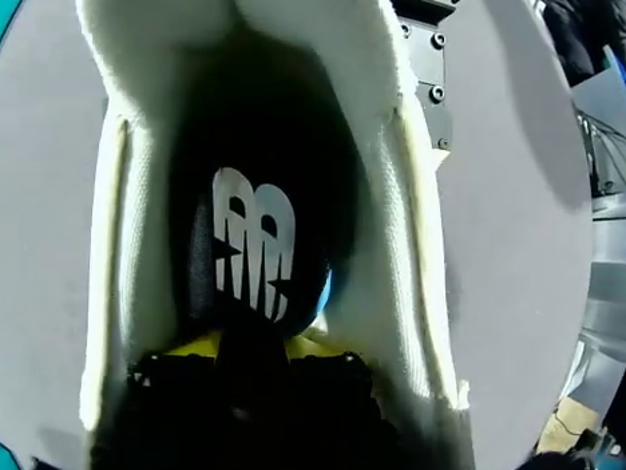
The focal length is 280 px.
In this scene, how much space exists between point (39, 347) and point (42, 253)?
70 millimetres

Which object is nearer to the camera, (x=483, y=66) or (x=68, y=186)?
(x=68, y=186)

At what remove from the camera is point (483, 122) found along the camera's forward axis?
157 millimetres

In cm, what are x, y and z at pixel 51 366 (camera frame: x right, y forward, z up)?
(-17.2, 11.4, -9.5)

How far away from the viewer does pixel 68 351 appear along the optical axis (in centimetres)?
11.8

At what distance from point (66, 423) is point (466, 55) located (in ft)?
1.341

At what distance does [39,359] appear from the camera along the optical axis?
11.2cm

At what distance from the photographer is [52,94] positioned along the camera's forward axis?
112mm

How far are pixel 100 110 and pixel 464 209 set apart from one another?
22.6cm

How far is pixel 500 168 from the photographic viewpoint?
0.523ft

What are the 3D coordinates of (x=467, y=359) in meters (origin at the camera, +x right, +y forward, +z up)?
(0.107, 0.157, -0.082)

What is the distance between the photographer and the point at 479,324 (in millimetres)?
158

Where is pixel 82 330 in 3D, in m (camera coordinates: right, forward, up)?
(-0.134, 0.120, -0.060)

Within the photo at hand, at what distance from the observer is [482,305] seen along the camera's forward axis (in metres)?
0.158

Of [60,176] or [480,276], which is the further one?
[480,276]

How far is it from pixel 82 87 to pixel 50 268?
119 mm

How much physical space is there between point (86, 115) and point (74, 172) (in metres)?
0.036

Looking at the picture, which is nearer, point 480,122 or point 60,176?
point 60,176

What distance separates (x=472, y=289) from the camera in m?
0.156

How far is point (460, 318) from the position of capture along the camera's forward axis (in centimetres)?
15.5

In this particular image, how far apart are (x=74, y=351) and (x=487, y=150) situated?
296 mm
